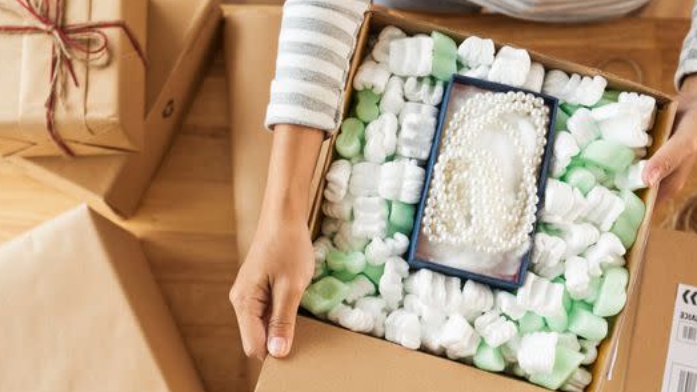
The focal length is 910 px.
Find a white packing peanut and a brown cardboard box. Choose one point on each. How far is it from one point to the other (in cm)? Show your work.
White packing peanut: pixel (416, 130), depth ~ 77.8 cm
Brown cardboard box: pixel (547, 62), depth ~ 80.1 cm
Difference across the image ~ 13.3 cm
Depth difference = 80.1 - 77.8 = 2.3 cm
Distance = sqrt(difference across the image**2 + depth difference**2) = sqrt(13.3**2 + 2.3**2) = 13.5 cm
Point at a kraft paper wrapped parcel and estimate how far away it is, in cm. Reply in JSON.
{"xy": [56, 54], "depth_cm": 89.0}
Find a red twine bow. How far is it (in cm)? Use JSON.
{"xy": [60, 36], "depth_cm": 89.1}
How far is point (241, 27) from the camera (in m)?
1.043
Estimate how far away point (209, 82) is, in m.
1.094
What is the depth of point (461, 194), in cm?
77.1
